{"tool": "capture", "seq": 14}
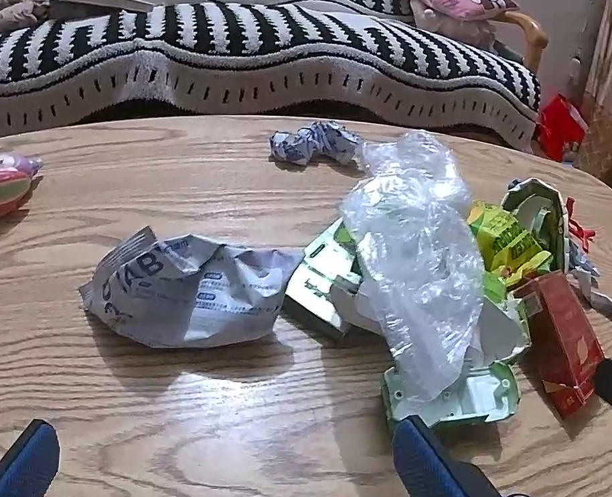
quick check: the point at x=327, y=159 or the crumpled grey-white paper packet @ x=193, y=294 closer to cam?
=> the crumpled grey-white paper packet @ x=193, y=294
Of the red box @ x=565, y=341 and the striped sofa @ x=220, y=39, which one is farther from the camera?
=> the striped sofa
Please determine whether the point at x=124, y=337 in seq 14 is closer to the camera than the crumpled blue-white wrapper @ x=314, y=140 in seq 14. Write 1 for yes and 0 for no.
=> 1
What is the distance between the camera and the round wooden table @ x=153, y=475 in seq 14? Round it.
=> 16cm
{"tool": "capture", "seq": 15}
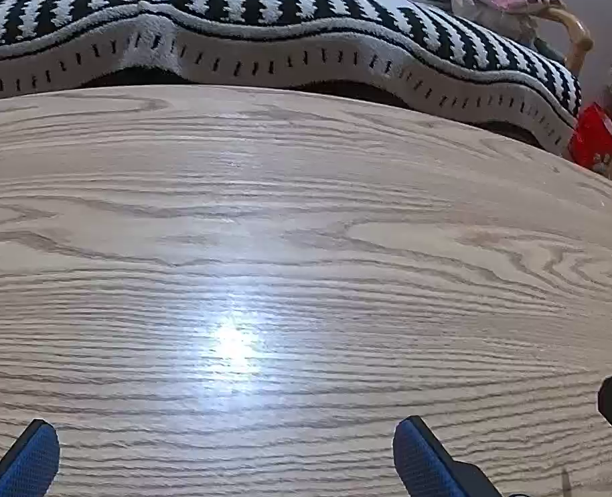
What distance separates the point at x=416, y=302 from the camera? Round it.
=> 22cm
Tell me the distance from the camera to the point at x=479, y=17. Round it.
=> 97cm
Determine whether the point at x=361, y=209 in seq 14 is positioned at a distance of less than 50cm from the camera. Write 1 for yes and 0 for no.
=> 1
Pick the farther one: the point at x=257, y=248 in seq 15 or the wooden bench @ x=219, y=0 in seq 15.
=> the wooden bench @ x=219, y=0 in seq 15
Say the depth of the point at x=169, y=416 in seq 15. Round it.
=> 14cm
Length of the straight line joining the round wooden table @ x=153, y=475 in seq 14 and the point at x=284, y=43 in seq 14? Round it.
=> 79cm
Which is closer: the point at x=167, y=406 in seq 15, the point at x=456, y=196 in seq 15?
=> the point at x=167, y=406 in seq 15
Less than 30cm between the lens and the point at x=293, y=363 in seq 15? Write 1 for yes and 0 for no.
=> 1
